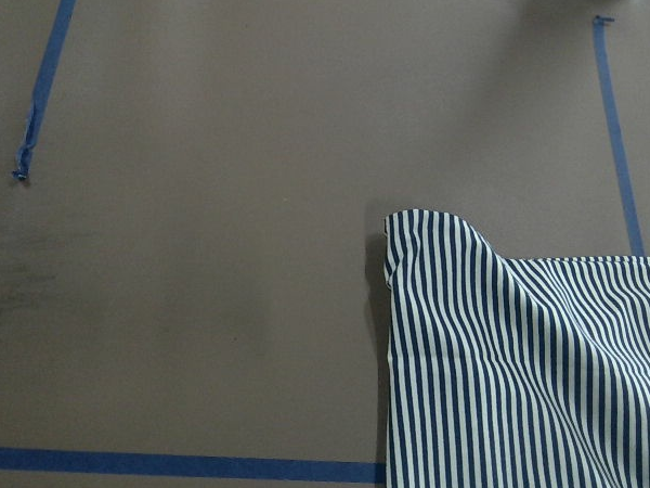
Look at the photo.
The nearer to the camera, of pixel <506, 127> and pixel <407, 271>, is pixel <407, 271>.
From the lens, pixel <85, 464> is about 25.1 centimeters away.
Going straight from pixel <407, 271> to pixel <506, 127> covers 14.1 centimeters.
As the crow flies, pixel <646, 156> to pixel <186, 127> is 32.9 centimeters.
